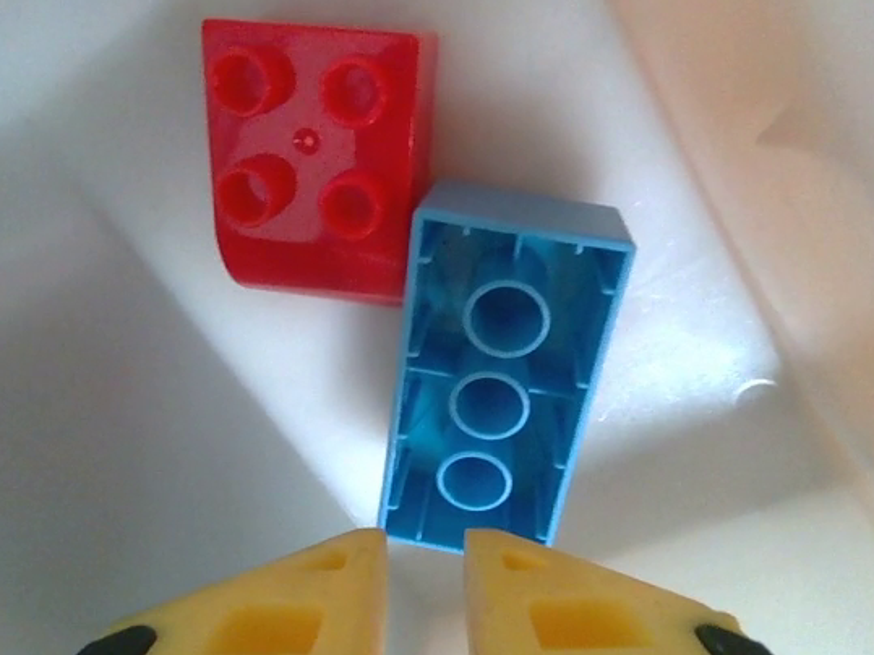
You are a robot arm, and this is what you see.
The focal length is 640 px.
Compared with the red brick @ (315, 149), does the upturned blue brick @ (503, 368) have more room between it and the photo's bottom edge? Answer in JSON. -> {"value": "no"}
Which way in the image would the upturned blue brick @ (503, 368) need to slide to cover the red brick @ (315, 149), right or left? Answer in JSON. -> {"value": "left"}
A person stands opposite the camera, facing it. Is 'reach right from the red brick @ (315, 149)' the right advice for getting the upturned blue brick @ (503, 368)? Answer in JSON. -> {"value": "no"}
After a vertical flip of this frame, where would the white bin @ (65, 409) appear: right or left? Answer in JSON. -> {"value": "left"}
